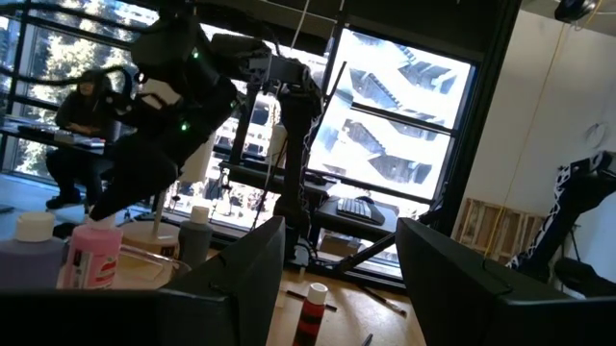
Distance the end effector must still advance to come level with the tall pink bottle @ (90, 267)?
Roughly 0.194 m.
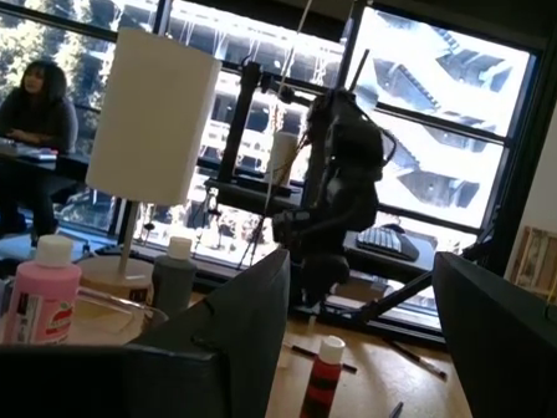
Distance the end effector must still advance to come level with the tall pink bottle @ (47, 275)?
Roughly 0.206 m.
